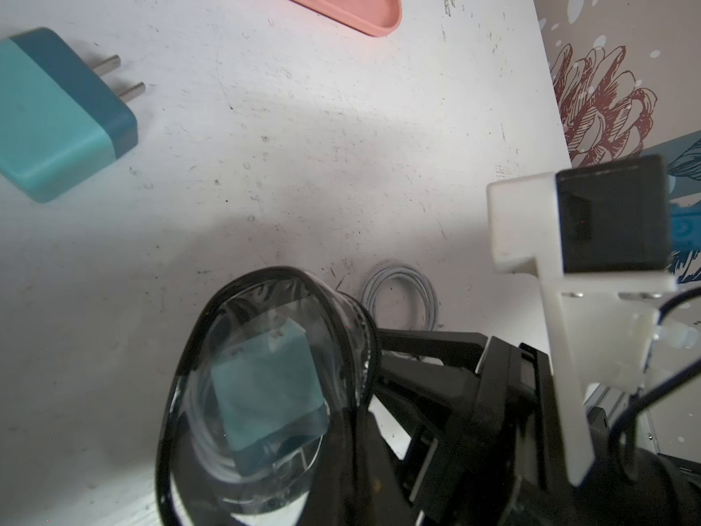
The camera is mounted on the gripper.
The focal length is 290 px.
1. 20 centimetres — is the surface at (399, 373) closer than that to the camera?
yes
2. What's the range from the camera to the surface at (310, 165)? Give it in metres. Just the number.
0.194
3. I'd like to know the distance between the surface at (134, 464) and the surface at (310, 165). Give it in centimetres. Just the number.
16.8
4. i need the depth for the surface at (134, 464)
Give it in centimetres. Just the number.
12.4
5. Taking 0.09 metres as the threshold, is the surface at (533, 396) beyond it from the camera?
yes
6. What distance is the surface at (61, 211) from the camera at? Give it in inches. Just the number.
4.8
